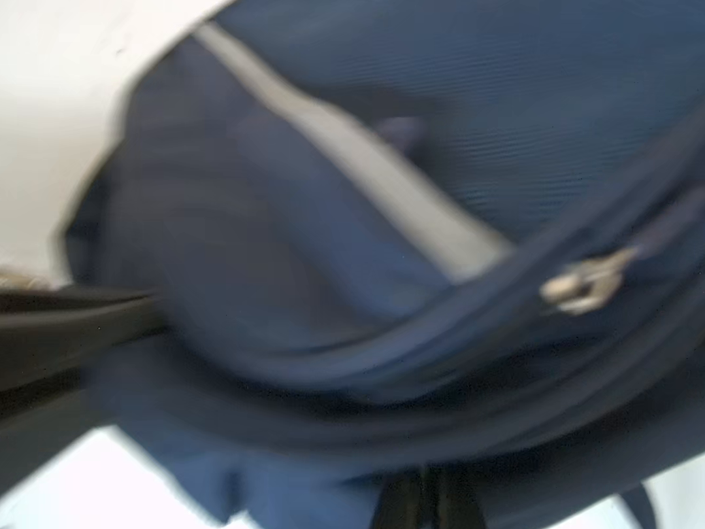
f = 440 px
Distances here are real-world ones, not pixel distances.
**Question:** Based on this photo, what's the distance between the point at x=478, y=17 and the point at x=144, y=36?
**Answer:** About 0.362 metres.

**Question:** Please report the distance between the lens and the point at x=478, y=17.
**Answer:** About 0.130 metres.

**Question:** Under 0.6 metres from the camera, the point at x=95, y=70? True or false?
**Answer:** True.

**Question:** Find the distance between the point at x=131, y=8 and the camera.
**Answer:** About 0.411 metres.

**Question:** What's the camera's distance to the point at x=647, y=25?
**Answer:** About 0.100 metres.

**Question:** What is the depth value of the point at x=144, y=36?
**Answer:** About 0.398 metres.

**Question:** Taking 0.3 metres as the threshold, is the point at x=114, y=76 beyond it from the camera? True or false?
**Answer:** True.

